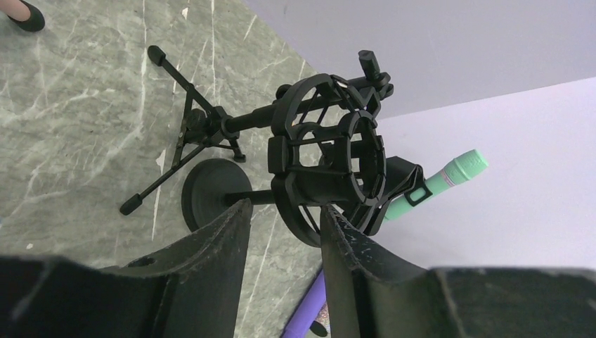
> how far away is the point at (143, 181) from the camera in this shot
12.5 inches
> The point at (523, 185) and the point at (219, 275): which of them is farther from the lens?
The point at (523, 185)
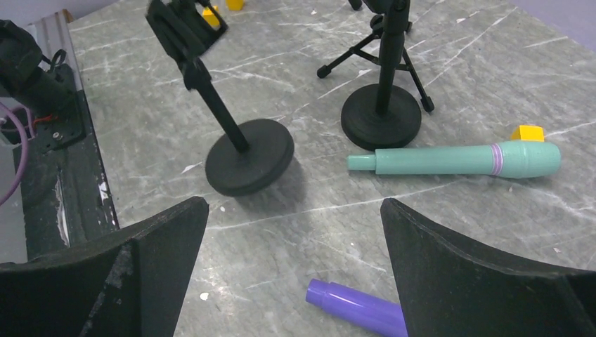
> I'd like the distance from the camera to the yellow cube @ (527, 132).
14.5 inches
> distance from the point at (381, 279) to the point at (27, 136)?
23.5 inches
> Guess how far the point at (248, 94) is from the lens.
19.2 inches
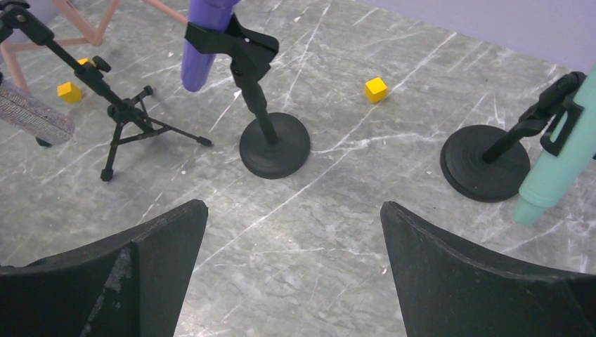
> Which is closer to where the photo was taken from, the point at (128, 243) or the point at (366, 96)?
The point at (128, 243)
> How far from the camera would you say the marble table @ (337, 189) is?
17.3 inches
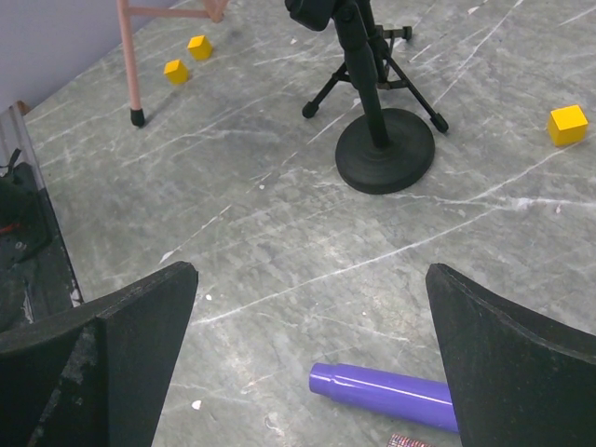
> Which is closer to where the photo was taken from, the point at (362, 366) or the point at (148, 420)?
The point at (148, 420)
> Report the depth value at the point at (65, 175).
25.3 inches
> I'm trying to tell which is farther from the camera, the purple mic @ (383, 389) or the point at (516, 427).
The purple mic @ (383, 389)
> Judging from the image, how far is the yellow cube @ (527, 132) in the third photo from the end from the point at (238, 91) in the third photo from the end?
16.1 inches
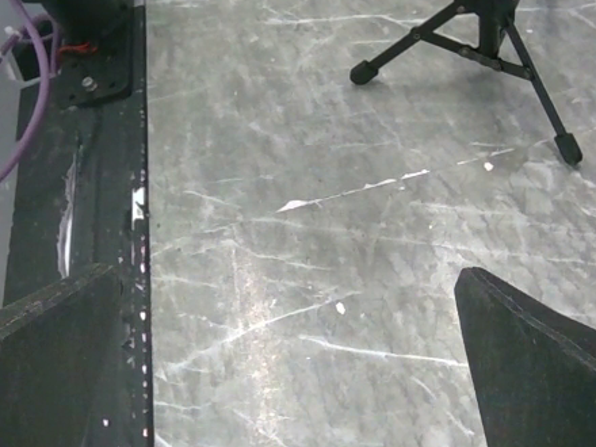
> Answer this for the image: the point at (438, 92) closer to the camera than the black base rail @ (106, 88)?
Yes
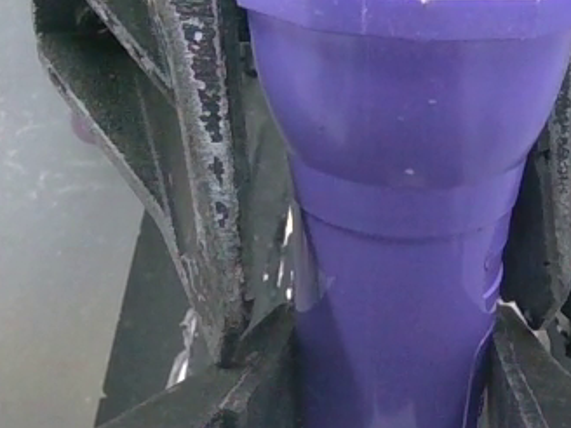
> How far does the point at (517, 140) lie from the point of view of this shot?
3.8 inches
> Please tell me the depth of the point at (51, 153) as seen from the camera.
24.1 inches
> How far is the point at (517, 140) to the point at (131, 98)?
2.9 inches
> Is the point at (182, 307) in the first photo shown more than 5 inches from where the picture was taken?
No
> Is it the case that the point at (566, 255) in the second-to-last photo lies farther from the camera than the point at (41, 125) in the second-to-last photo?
No
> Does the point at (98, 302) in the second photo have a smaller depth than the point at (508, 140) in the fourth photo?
Yes
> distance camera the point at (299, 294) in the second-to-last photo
15.7 inches
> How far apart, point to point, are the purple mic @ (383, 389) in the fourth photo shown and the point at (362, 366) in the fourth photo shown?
1.7 inches
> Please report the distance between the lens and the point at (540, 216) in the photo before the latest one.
15.0 inches
